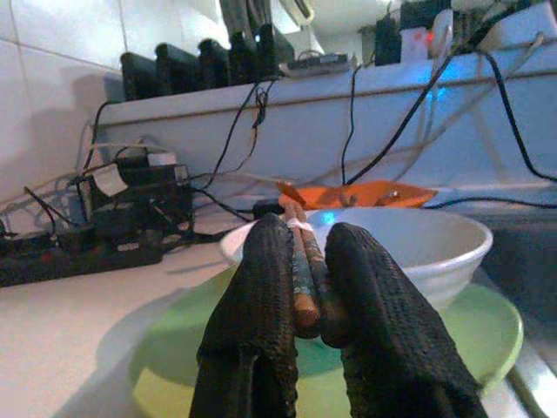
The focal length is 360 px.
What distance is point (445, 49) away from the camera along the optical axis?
50.7cm

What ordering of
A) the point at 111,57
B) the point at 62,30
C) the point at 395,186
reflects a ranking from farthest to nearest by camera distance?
the point at 111,57 → the point at 62,30 → the point at 395,186

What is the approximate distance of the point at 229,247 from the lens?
0.20 metres

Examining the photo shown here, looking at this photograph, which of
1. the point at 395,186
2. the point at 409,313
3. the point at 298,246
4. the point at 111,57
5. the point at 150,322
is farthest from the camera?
the point at 111,57

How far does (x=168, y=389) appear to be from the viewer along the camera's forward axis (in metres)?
0.17

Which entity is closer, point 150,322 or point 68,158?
point 150,322

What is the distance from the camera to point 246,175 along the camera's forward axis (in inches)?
25.21

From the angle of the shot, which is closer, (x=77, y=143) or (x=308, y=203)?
(x=308, y=203)

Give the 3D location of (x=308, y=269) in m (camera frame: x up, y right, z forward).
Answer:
(-0.015, 0.007, 0.091)

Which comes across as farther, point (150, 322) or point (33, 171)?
point (33, 171)

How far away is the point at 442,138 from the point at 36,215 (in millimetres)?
689

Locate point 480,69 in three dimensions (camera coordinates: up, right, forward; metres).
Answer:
(0.208, 0.291, 0.505)

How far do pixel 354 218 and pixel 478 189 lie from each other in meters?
0.35

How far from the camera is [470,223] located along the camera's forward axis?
8.56 inches

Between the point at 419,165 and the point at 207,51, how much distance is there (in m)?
0.46

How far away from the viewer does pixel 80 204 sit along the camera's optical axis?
635 mm

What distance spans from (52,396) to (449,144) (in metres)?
0.56

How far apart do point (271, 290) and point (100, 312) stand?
0.29 meters

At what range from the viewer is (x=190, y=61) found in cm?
72.1

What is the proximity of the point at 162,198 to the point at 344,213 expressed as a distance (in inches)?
14.60

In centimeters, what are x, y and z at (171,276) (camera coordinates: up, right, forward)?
(-7.0, -11.9, 37.5)

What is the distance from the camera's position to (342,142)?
22.83 inches

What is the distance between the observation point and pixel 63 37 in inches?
25.86
